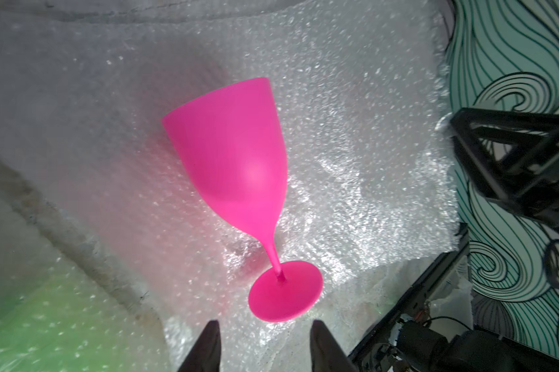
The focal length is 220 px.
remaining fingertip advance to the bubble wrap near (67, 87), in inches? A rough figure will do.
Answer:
Approx. 4 in.
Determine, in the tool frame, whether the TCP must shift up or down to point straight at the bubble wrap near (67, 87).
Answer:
Up.
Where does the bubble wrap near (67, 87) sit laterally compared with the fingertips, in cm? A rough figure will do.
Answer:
14 cm left.
